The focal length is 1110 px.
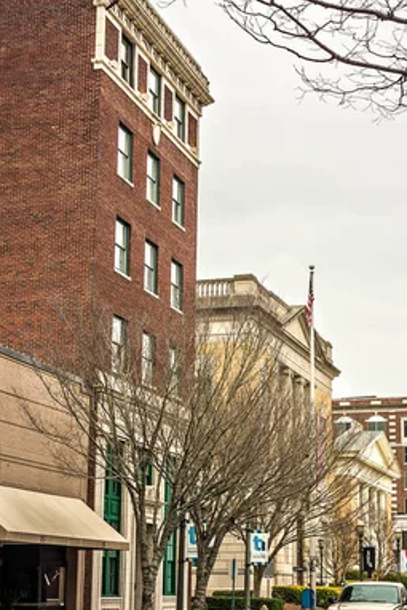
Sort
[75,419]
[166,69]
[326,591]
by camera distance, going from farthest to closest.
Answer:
1. [326,591]
2. [166,69]
3. [75,419]

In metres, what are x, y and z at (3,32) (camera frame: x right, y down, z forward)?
(-6.03, -8.22, 34.17)

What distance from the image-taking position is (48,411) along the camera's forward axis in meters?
28.3

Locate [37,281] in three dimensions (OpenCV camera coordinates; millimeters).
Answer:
(-4716, -652, 31809)

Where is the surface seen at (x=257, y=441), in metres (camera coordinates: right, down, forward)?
(1.39, 3.51, 28.42)

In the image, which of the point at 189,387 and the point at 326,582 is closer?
the point at 189,387

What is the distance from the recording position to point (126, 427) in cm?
2567

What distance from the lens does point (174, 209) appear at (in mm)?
38985

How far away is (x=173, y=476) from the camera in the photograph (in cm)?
2685

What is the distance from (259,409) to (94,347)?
16.0ft

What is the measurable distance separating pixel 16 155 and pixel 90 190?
8.71 ft

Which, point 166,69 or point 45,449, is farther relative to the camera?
point 166,69

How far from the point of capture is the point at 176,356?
92.8 feet

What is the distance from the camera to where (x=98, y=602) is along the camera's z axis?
99.6ft

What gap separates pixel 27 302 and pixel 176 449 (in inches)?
276

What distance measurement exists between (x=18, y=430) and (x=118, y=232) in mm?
9074

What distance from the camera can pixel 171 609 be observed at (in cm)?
3695

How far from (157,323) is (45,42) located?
9.09 meters

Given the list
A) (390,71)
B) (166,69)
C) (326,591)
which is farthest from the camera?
(326,591)

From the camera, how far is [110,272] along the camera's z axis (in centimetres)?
3266

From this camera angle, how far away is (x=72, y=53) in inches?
1310

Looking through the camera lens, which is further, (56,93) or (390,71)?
(56,93)

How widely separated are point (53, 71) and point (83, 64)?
0.99m
